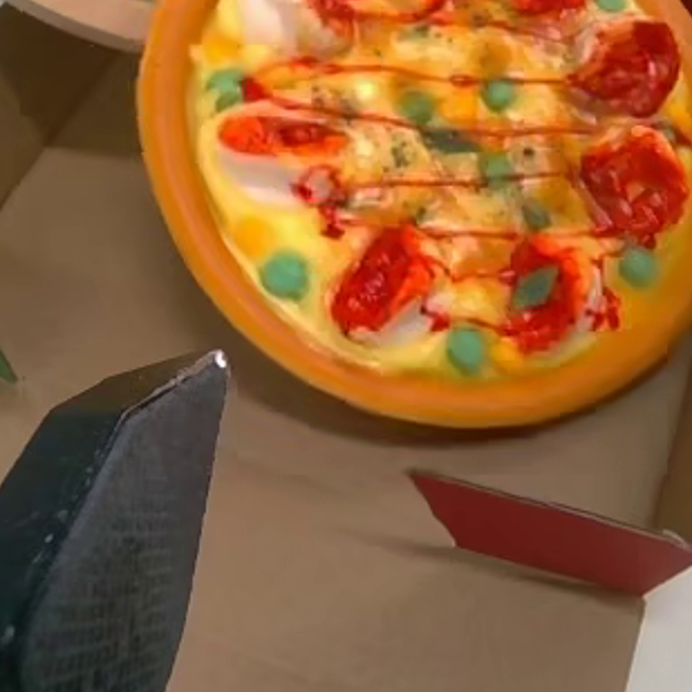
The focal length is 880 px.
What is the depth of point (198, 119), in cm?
23.5
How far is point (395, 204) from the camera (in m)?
0.234
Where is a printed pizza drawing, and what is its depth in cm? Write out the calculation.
Position in the image: (440, 110)
Edge pixels: (195, 139), (690, 139)
Size in pixels = 690 − 195 = 495 px
Physical size ≈ 13.9 cm
Distance = focal length × physical size / size in pixels = 880 × 13.9 / 495 = 24.7 cm
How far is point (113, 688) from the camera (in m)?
0.068
